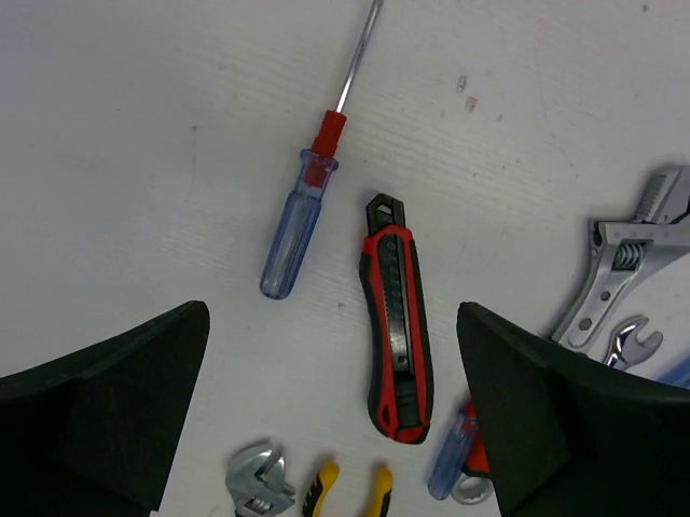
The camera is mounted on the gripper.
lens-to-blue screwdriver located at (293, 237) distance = 22.1 centimeters
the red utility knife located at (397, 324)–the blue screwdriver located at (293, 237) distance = 7.5 centimeters
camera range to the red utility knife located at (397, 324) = 23.7 centimeters
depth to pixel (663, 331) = 26.8 centimeters
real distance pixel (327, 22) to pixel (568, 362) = 18.9 centimeters
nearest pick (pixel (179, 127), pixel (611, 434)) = pixel (611, 434)
